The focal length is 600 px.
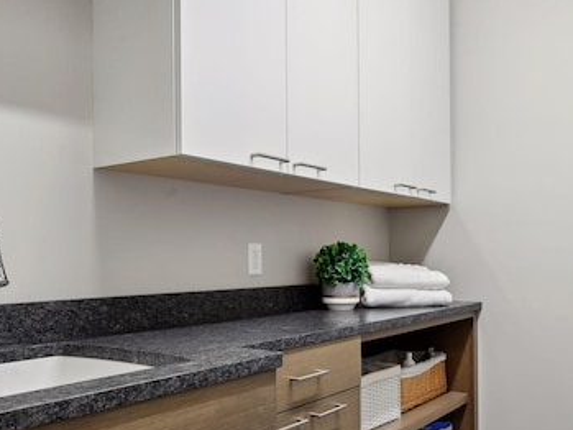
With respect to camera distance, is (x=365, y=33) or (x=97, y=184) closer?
(x=97, y=184)

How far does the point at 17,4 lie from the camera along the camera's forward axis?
160cm

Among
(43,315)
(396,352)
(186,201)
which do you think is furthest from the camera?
(396,352)

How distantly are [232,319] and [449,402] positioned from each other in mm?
1021

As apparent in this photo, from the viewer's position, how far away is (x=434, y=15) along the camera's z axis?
2652 millimetres

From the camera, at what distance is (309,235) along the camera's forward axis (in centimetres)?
246

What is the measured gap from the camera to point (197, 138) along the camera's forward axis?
1.56m

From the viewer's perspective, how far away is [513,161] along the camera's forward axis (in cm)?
259

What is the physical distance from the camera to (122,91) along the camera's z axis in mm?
1660

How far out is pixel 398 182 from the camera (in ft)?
7.70

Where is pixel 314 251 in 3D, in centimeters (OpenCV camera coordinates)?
(12, 16, 247)

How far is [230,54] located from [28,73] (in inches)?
20.1

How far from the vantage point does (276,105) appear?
1.81 meters

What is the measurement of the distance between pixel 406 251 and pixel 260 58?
4.77 ft

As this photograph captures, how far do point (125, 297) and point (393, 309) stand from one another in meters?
1.05

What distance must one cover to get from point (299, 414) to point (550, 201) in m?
1.56

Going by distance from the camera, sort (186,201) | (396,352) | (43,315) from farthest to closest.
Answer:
1. (396,352)
2. (186,201)
3. (43,315)

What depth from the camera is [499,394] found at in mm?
2545

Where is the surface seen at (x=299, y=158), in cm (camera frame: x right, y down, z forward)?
(4, -17, 189)

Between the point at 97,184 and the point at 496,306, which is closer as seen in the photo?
the point at 97,184

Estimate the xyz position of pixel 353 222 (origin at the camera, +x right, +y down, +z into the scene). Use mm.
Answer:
(309, 36, 2718)

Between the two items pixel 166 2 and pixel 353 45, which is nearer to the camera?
pixel 166 2

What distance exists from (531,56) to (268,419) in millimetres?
2050
